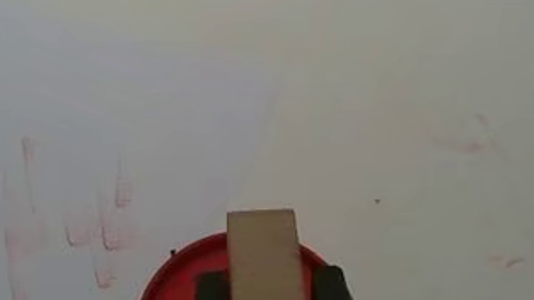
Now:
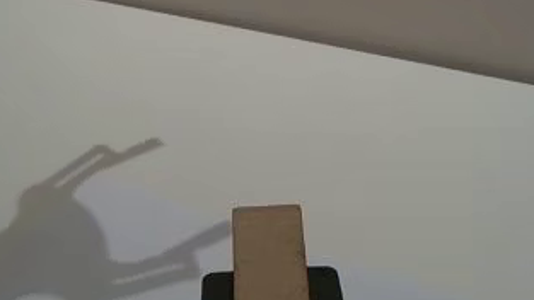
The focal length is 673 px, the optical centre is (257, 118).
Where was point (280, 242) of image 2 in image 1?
moved
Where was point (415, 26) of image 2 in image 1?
out of view
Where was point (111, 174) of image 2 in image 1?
out of view
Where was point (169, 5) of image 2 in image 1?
out of view
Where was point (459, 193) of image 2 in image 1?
out of view
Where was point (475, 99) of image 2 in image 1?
out of view
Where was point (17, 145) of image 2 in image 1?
out of view
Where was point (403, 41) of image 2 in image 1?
out of view
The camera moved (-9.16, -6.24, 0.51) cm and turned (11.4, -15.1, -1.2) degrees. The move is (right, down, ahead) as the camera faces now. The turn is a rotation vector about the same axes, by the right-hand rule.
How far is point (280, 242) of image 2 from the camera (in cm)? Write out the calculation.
Match in image 1: it moved, so can't triangulate
Depth ≈ 16.1 cm
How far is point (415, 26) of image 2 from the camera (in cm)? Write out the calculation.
Match in image 1: out of view, so can't triangulate
Depth ≈ 44.2 cm
